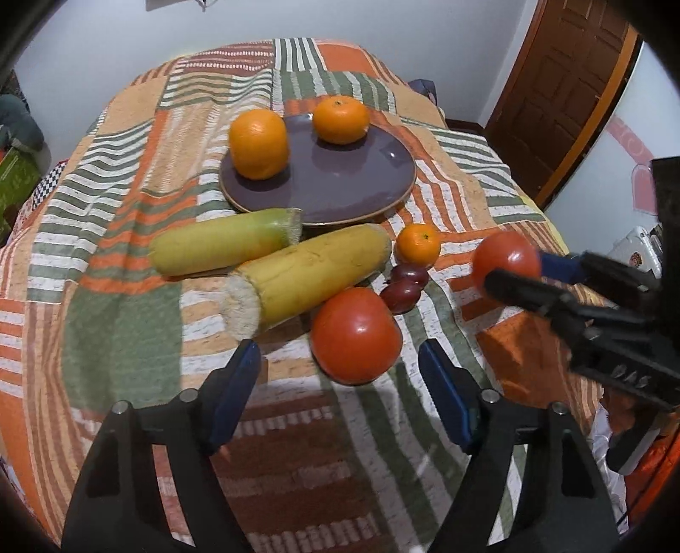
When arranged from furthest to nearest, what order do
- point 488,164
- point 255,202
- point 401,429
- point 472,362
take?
point 488,164, point 255,202, point 472,362, point 401,429

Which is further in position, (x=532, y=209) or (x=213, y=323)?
(x=532, y=209)

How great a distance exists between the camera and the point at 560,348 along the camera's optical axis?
168mm

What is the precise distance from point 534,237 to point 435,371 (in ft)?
0.844

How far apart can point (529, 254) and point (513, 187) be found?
284 mm

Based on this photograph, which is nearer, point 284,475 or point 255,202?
point 284,475

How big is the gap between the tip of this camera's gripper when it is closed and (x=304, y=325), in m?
0.035

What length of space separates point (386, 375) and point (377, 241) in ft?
0.270

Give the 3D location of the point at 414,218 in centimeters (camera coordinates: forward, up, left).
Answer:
(22.1, 4.9, -6.5)

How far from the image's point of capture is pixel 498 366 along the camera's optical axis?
0.484ft

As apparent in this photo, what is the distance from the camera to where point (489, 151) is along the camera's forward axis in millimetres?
353

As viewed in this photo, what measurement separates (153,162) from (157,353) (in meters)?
0.222

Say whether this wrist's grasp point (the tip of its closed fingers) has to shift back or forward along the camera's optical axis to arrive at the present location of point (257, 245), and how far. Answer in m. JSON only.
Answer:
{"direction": "forward", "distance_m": 0.028}

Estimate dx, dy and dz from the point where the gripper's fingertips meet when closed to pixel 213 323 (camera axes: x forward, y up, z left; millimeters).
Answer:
(20, 3, 82)

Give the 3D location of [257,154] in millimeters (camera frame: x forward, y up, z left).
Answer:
(192, 99, 69)

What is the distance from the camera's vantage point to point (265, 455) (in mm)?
108

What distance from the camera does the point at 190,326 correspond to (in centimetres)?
14.9

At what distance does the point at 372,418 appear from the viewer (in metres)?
0.128

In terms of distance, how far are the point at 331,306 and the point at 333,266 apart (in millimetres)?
21

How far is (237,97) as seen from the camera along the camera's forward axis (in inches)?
12.61

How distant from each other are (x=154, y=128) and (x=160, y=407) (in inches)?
14.98

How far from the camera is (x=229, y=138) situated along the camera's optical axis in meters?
0.188

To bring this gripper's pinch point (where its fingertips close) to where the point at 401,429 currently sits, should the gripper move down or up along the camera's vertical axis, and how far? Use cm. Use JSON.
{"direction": "down", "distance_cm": 5.2}

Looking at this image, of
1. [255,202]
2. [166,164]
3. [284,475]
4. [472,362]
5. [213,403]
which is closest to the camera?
[213,403]

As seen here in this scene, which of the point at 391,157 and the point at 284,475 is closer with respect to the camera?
the point at 284,475

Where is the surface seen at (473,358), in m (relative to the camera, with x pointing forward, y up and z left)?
(0.152, -0.056, -0.088)

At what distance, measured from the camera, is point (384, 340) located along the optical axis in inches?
4.87
